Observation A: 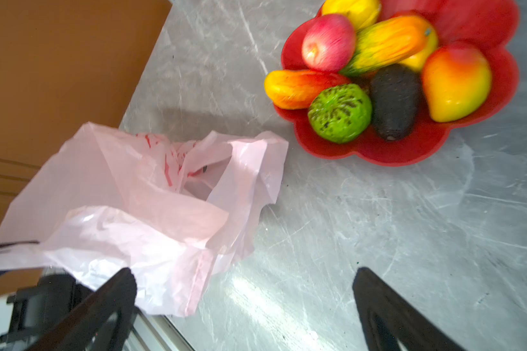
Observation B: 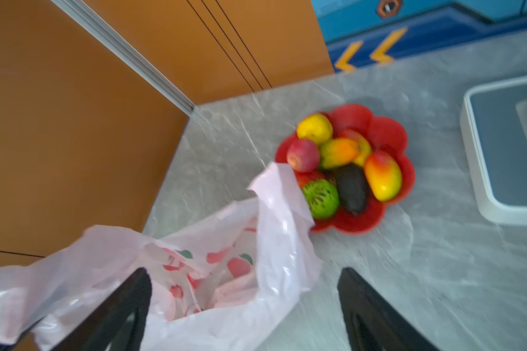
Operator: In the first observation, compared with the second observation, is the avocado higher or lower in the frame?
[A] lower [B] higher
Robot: [B] higher
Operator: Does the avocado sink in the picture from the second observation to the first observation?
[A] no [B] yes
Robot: [A] no
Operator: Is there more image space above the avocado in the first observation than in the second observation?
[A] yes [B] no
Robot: [B] no
